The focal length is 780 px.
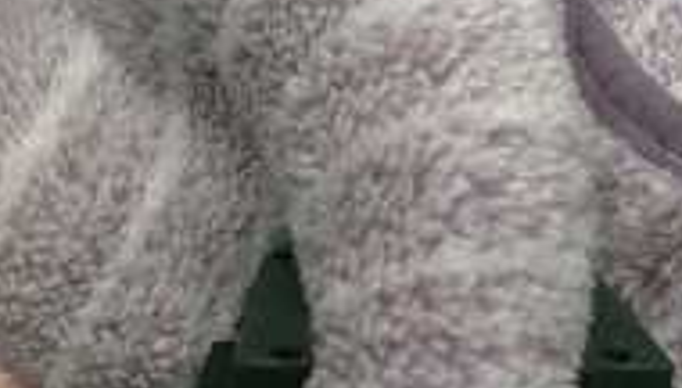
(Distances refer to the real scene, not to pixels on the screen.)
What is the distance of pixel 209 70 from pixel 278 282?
24mm

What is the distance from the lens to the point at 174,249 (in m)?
0.089

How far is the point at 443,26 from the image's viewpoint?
0.211ft

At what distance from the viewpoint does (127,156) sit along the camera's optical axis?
0.294 feet

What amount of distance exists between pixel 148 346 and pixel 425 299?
1.65 inches

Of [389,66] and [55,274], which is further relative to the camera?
[55,274]

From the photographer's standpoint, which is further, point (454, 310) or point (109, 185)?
point (109, 185)

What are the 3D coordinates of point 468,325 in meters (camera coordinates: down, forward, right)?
(0.010, 0.059, 0.010)

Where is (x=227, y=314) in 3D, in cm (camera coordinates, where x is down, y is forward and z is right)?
(1.4, 9.0, -1.3)

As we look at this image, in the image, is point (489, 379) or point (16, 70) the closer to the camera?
point (489, 379)

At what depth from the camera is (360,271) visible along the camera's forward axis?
64 millimetres

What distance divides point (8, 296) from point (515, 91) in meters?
0.061

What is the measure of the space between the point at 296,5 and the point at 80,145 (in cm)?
3.4

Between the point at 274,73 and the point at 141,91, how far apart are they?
24mm

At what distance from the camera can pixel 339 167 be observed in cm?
6.7

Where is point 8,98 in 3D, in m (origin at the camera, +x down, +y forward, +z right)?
(-0.011, 0.094, -0.039)

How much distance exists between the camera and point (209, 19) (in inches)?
3.10

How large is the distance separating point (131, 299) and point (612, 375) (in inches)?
2.07

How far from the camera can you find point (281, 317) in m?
0.078

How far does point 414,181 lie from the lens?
6.2 centimetres

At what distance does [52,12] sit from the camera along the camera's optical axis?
0.093 meters
